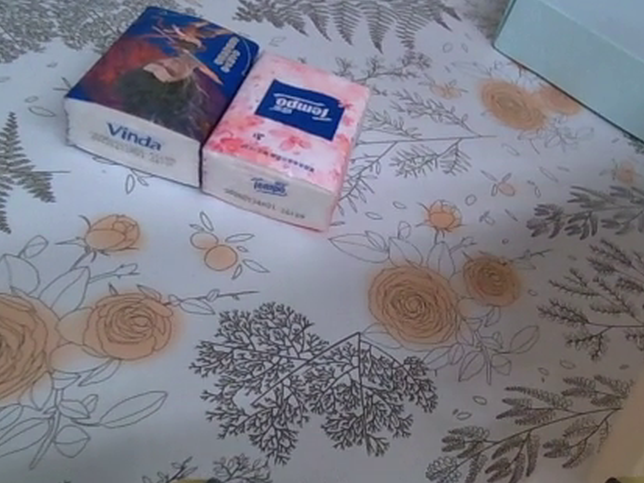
Question: Asked which side of the blue tissue pack at column 162, row 95 the pink tissue pack at column 286, row 139 is on, which answer would be the truth, left or right? Return JSON.
Answer: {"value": "right"}

Question: Want the pale blue carton at column 621, row 53 farther from the image centre? Push it from which side, left or right? Return JSON.
Answer: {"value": "left"}

Question: For someone being photographed and looking back at this camera, is the pale blue carton at column 621, row 53 on their right or left? Return JSON.
Answer: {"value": "left"}

Question: After rotating the image 360 degrees, is the pink tissue pack at column 286, row 139 on the left or right of the blue tissue pack at column 162, row 95? Return JSON.
Answer: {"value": "right"}

